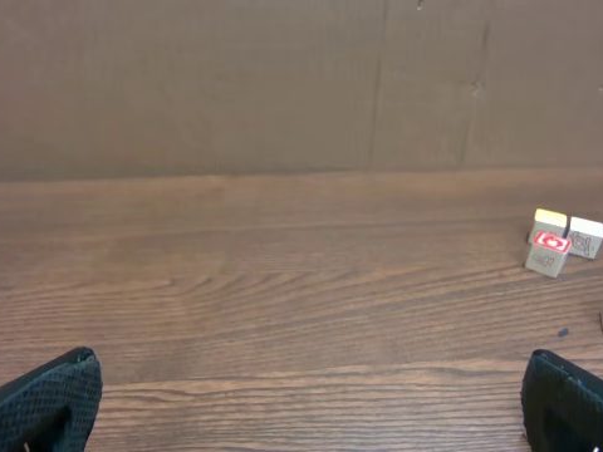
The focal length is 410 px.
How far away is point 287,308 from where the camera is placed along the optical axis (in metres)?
0.357

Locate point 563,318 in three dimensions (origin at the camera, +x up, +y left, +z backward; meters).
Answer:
(-0.079, -0.225, -0.344)

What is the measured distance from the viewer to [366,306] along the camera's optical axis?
1.169ft

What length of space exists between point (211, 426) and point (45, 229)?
1.131 feet

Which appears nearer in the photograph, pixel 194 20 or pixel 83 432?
pixel 83 432

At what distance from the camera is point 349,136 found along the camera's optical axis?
1.978ft

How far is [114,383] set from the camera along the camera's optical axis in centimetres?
28.9

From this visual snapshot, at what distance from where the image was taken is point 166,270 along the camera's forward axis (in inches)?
15.90

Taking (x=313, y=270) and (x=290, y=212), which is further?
(x=290, y=212)

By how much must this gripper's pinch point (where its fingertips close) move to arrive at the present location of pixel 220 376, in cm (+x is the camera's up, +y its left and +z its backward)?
(-7.5, 5.9, -20.0)

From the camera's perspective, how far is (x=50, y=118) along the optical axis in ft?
1.893

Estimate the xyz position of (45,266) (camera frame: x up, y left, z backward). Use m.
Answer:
(-0.041, 0.257, -0.410)

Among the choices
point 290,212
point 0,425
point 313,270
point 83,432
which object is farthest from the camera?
point 290,212

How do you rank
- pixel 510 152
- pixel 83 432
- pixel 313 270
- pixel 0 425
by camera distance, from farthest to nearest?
pixel 510 152 → pixel 313 270 → pixel 83 432 → pixel 0 425

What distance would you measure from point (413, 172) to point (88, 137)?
1.579 feet

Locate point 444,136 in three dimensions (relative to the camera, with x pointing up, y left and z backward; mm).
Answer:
(136, -215, -612)

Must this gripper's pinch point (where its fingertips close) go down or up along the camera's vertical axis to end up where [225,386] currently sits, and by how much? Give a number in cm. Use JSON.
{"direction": "down", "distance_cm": 7.9}

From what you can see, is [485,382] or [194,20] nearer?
[485,382]

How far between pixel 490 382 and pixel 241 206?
13.52 inches

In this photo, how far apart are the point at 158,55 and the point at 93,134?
0.502 feet

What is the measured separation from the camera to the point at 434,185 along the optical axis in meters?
0.578

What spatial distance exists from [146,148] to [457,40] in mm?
464

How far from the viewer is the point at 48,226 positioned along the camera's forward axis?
1.578 ft

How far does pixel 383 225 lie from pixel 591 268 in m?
0.215

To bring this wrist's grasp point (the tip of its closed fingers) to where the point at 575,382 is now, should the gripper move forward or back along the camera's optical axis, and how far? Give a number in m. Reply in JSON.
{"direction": "back", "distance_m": 0.019}

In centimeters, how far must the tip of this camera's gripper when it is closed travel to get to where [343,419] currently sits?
19.3

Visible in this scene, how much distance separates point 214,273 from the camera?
0.402 metres
